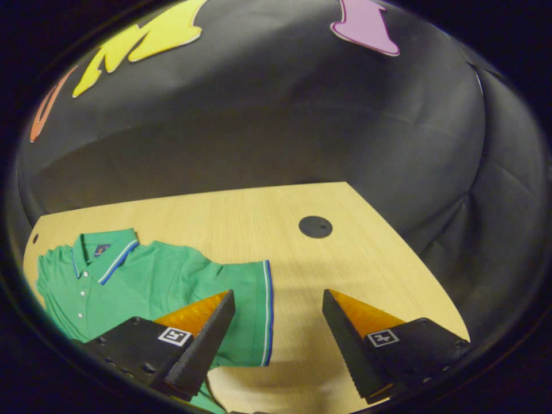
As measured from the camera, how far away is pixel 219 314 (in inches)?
4.02

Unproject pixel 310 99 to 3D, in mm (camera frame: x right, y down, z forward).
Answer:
(56, -202, 251)

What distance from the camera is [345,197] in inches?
13.83

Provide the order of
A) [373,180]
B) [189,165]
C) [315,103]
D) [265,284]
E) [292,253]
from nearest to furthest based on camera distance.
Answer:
[265,284] < [292,253] < [315,103] < [189,165] < [373,180]

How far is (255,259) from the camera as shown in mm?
220

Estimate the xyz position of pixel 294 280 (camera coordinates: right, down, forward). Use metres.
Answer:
(0.020, 0.095, 0.196)

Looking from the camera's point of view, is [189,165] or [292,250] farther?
[189,165]

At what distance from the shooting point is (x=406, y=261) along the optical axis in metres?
0.21

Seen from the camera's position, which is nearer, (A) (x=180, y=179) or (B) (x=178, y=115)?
(B) (x=178, y=115)

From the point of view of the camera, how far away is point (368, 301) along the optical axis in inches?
6.53

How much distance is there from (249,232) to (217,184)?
0.15m

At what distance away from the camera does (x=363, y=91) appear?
0.24 meters

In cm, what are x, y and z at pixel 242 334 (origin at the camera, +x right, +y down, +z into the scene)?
(-3.4, 14.0, 13.6)

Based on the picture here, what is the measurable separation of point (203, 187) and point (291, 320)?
311 millimetres

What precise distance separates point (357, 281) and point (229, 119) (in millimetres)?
324

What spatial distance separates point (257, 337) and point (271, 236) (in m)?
0.16

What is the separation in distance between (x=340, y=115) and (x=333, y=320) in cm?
33.6

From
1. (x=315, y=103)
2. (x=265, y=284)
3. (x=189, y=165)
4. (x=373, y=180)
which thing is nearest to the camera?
(x=265, y=284)

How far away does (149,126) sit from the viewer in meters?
0.23

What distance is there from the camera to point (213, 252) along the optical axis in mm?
227

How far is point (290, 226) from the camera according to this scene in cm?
27.7

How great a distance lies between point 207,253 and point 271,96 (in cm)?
28.0

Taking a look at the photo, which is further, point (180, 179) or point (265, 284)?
point (180, 179)
